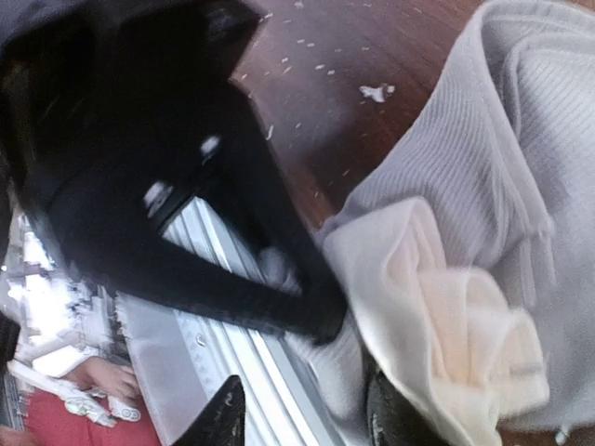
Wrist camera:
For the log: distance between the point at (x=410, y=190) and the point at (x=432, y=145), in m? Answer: Estimated: 0.016 metres.
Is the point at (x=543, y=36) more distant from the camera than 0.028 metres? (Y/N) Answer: Y
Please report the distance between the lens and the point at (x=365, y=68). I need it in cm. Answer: Somewhere near 11.0 centimetres.
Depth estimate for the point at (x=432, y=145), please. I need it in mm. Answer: It's roughly 88 millimetres from the lens.
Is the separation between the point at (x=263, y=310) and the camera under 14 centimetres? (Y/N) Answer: Y
